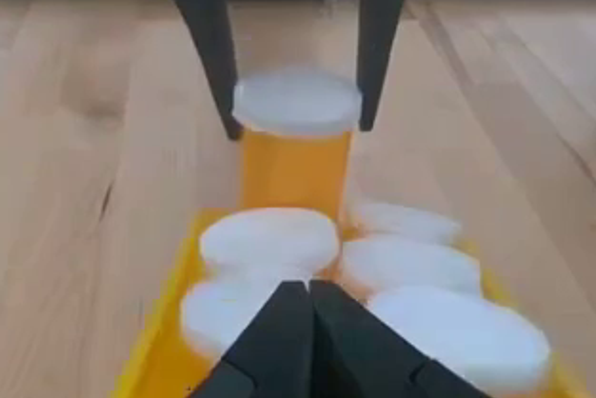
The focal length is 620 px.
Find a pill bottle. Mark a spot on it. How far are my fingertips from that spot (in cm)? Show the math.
Where the fingertips would meet: pixel (312, 322), depth ~ 10.9 cm
Pill bottle: pixel (296, 101), depth ~ 21.6 cm
Ahead = object depth - fingertip depth = 21.6 - 10.9 = 10.7 cm
Right of the fingertips ~ 0.5 cm
Down from the fingertips ~ -5.9 cm
Distance = sqrt(ahead**2 + right**2 + down**2) = sqrt(10.7**2 + 0.5**2 + (-5.9)**2) = 12.2 cm
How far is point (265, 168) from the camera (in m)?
0.22
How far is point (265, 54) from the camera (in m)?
0.47
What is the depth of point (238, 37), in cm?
49.2
